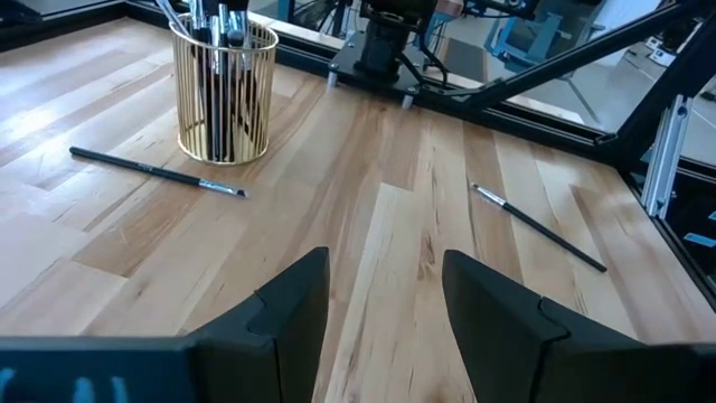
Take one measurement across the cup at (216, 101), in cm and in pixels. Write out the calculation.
Real size ~ 9.7 cm
Edges: (211, 162), (222, 46)
Size in pixels = sqrt((222 - 211)**2 + (162 - 46)**2) = 117 px
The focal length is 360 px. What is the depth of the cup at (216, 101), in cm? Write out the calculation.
Depth = focal length * real size / size in pixels = 360 * 9.7 / 117 = 29.8 cm
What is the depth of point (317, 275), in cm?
8.4
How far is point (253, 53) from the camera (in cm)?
27.7
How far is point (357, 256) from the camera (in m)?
0.273
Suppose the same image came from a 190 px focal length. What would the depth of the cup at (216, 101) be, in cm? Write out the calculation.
Depth = focal length * real size / size in pixels = 190 * 9.7 / 117 = 15.8 cm
